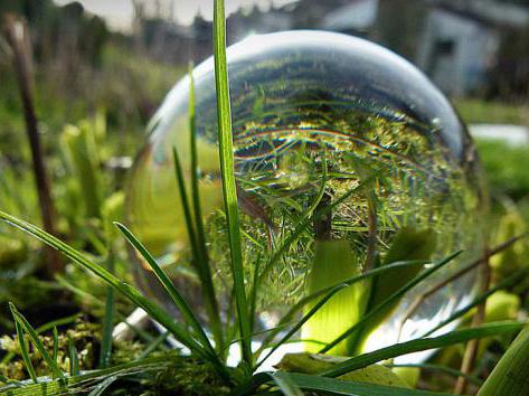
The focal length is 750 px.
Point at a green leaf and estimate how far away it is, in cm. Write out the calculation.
Position in the image: (198, 223)
Endpoints: (189, 68), (218, 346)
Size in the image = sqrt((218 - 189)^2 + (346 - 68)^2) = 280 px
Real size ≈ 5.9 cm
Depth = focal length * real size / size in the image = 750 * 5.9 / 280 = 15.8 cm
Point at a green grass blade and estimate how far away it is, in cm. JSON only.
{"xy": [374, 359], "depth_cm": 13.5}
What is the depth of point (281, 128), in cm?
15.9
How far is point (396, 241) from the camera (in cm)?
16.2
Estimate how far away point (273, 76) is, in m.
0.171
